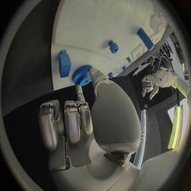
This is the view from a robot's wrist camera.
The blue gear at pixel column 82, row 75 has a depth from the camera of 114 millimetres.
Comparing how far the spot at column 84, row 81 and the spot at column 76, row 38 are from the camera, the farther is the spot at column 84, row 81.
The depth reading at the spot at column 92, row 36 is 50 millimetres.
